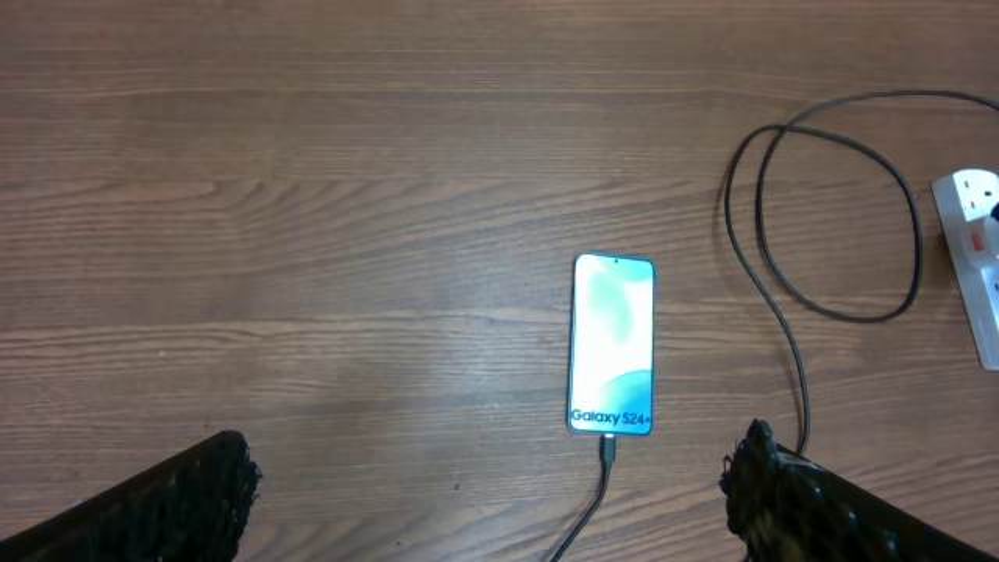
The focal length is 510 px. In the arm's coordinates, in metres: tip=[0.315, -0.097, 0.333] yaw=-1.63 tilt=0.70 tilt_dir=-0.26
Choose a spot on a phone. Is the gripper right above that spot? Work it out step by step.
Phone: pixel (612, 361)
Going straight down, the gripper lands at: (431, 412)
Offset right in the image ≈ 0.157 m
Offset up in the image ≈ 0.045 m
Image right, in the arm's axes = (cos(yaw), sin(yaw)) = (cos(-1.63), sin(-1.63)) = (-0.059, -0.998)
Image up, in the arm's axes = (-sin(yaw), cos(yaw)) = (0.998, -0.059)
Move = offset right × image right + offset up × image up = 0.157 × (-0.059, -0.998) + 0.045 × (0.998, -0.059) = (0.036, -0.159) m
New position = tip + move = (0.315, -0.097) + (0.036, -0.159) = (0.351, -0.256) m
Length of the move = √(0.036² + (-0.159)²) = 0.163 m
Lined up (within 0.02 m)? 0.163 ≥ 0.02, so no
